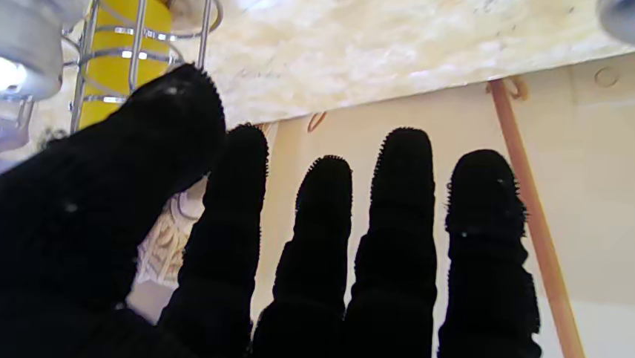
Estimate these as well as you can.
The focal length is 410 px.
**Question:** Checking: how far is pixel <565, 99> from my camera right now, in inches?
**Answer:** about 12.7 inches

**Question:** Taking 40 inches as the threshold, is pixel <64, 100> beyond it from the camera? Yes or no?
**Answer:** no

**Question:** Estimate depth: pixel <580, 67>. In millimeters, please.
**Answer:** about 322 millimeters

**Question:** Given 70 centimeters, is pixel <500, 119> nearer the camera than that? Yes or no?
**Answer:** yes

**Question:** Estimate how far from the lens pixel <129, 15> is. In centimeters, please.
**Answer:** about 20.9 centimeters

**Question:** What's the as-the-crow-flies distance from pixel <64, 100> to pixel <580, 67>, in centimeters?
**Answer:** about 47.0 centimeters

